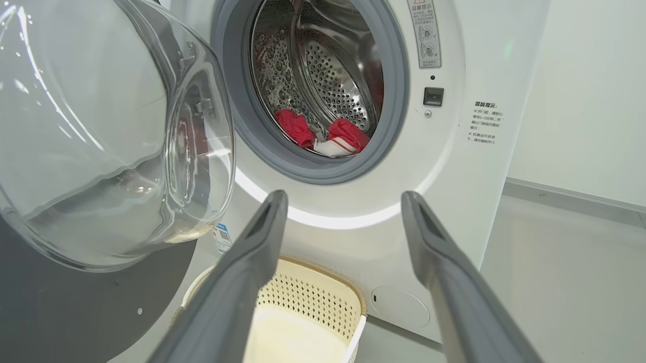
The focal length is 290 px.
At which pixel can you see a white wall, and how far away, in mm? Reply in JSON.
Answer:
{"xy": [623, 78], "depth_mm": 597}

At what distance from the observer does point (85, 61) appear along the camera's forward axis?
20.6 centimetres

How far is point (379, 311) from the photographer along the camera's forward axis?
0.531 m

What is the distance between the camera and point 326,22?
68.8 cm

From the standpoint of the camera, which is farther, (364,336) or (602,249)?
(602,249)

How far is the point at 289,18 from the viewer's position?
0.674m

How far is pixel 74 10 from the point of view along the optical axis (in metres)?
0.200

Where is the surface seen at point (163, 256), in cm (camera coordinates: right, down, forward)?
(-17.9, 8.4, 33.3)

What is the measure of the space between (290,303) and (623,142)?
0.863 meters

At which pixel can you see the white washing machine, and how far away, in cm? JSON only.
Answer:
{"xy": [463, 161], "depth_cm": 32.1}

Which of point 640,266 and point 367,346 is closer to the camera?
point 367,346

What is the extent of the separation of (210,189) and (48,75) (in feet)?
0.514

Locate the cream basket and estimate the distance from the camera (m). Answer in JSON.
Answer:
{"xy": [332, 292], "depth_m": 0.512}

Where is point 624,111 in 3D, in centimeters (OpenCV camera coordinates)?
(70.1, -16.3, 62.5)

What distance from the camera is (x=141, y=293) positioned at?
0.298 m

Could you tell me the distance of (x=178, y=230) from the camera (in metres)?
0.275

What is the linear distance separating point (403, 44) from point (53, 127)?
0.311 meters

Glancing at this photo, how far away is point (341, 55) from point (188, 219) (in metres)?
0.587

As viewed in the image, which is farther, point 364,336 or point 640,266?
point 640,266

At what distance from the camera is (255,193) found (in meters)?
0.541
